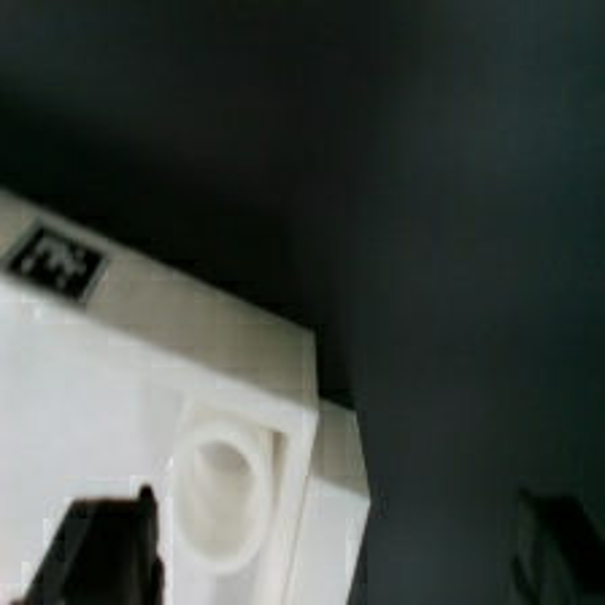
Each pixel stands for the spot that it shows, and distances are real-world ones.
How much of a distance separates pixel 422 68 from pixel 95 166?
0.11 meters

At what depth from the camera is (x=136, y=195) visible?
14.0 cm

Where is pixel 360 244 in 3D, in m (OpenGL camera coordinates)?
(0.019, 0.010, -0.149)

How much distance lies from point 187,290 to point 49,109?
0.05 meters

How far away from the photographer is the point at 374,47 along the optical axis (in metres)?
0.14

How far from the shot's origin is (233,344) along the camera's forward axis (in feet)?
0.44

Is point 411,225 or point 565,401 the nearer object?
point 411,225

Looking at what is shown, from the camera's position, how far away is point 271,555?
0.469ft

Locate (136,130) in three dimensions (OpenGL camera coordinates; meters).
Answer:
(-0.054, 0.030, -0.135)

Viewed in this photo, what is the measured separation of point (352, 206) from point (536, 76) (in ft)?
0.21

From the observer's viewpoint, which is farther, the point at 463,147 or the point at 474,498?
the point at 474,498

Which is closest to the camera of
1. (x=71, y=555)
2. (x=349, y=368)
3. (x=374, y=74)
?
(x=71, y=555)

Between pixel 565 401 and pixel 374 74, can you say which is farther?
pixel 565 401

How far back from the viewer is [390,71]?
137 millimetres

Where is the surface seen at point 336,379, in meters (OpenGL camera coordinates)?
(0.011, -0.017, -0.160)

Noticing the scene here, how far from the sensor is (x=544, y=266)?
0.511ft

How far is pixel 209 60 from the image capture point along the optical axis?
13.1 centimetres

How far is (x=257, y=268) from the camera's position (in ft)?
0.49

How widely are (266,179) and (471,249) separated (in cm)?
7.4

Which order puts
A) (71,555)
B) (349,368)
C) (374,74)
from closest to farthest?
(71,555) → (374,74) → (349,368)

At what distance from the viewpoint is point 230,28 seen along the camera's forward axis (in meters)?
0.13

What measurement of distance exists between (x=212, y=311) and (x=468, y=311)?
9.3 cm

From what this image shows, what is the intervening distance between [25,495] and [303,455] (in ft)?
0.36
